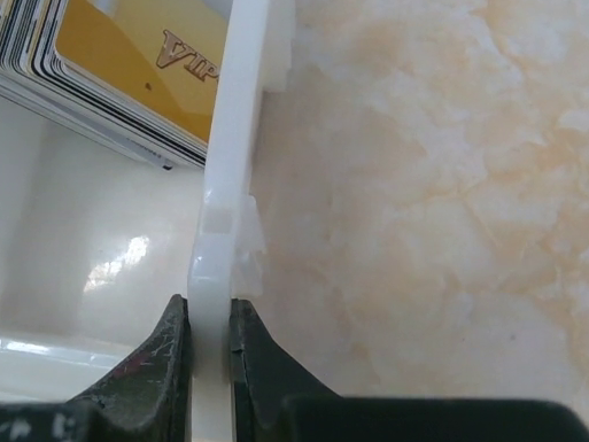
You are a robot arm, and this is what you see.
**Find which of the point at (147, 349) and the point at (539, 279) lies farther from the camera.**
the point at (539, 279)

**Find which of the point at (222, 248) and the point at (141, 305) lies farther from the camera.**
the point at (141, 305)

**Kindly provide the distance between the point at (147, 349) and the point at (367, 240).**
0.119 metres

**I want to know how far the point at (369, 110) is from the camera.**
0.219 metres

**What's the depth to the point at (522, 243)?**
0.199 metres

**If I'm looking through this camera, how far away is the point at (367, 240)?**
0.201 metres

